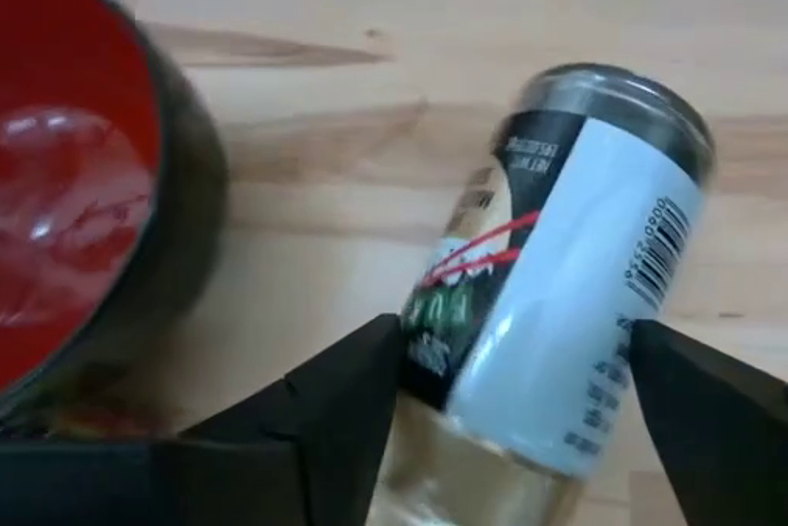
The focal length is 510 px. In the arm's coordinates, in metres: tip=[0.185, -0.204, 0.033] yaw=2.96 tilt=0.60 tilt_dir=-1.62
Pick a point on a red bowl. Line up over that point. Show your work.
Red bowl: at (95, 139)
Going straight down, the gripper lands at: (519, 339)
Offset right in the picture ≈ -0.113 m
Offset up in the picture ≈ 0.054 m
Picture right, in the arm's axes = (cos(yaw), sin(yaw)) = (cos(2.96), sin(2.96)) = (-0.984, 0.181)
Picture up, in the arm's axes = (-sin(yaw), cos(yaw)) = (-0.181, -0.984)
Move = offset right * picture right + offset up * picture up = -0.113 * (-0.984, 0.181) + 0.054 * (-0.181, -0.984) = (0.101, -0.074) m
New position = tip + move = (0.185, -0.204) + (0.101, -0.074) = (0.286, -0.278) m
Distance to move = sqrt(0.101^2 + (-0.074)^2) = 0.125 m
Lined up already (within 0.02 m)? 0.125 >= 0.02, so no
